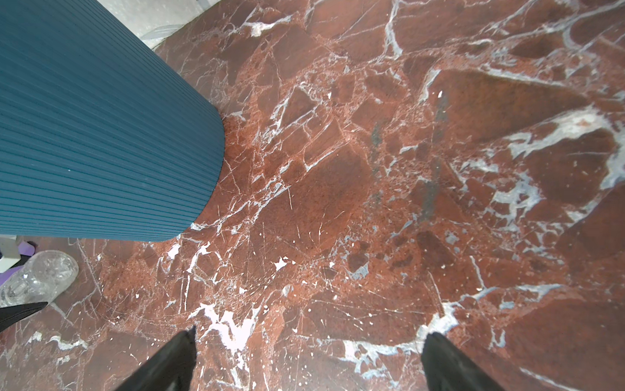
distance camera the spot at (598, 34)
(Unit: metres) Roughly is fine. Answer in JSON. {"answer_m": 0.17}
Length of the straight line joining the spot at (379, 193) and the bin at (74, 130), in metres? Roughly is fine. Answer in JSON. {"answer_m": 0.23}
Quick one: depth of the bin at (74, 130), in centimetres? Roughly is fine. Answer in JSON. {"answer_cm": 17}
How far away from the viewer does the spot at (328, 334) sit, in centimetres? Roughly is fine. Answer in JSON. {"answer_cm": 20}
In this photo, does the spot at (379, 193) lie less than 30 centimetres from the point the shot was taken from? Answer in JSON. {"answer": true}
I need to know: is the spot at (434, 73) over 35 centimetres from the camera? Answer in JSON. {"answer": false}
